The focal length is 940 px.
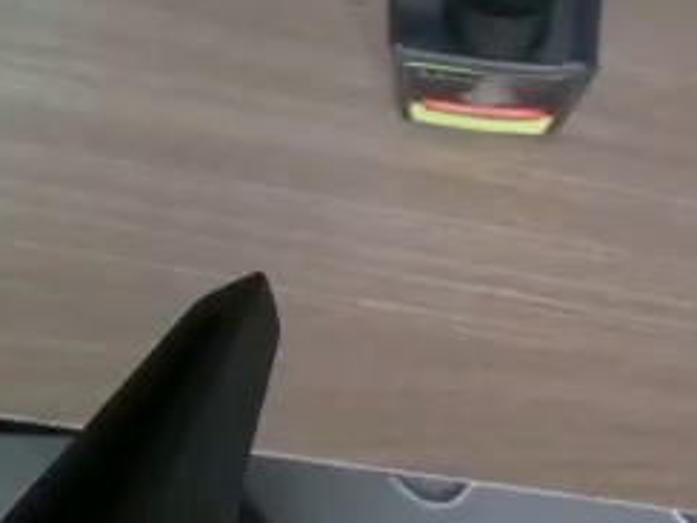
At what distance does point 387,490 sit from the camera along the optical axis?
1.07m

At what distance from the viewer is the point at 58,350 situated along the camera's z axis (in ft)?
1.20

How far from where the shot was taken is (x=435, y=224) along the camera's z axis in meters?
0.36

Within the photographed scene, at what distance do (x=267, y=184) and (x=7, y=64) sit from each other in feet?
0.33

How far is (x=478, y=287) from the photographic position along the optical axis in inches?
14.09

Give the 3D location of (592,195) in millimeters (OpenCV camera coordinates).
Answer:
(95, -26, 357)

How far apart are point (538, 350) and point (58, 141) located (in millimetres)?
190

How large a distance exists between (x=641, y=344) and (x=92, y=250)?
0.680 feet

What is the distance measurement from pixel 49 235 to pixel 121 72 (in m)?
0.06

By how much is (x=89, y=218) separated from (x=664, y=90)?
0.22 meters

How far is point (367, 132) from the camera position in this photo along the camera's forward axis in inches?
14.33

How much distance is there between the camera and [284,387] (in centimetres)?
36.0

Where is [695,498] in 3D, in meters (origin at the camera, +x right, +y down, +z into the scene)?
(0.137, 0.094, 0.348)

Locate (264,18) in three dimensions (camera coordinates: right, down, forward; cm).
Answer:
(-2.8, -8.9, 36.9)

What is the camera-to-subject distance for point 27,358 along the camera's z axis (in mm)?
366

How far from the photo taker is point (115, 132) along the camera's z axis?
0.37 metres

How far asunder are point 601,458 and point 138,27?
23.6 centimetres

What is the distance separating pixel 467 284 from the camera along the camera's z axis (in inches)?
14.11
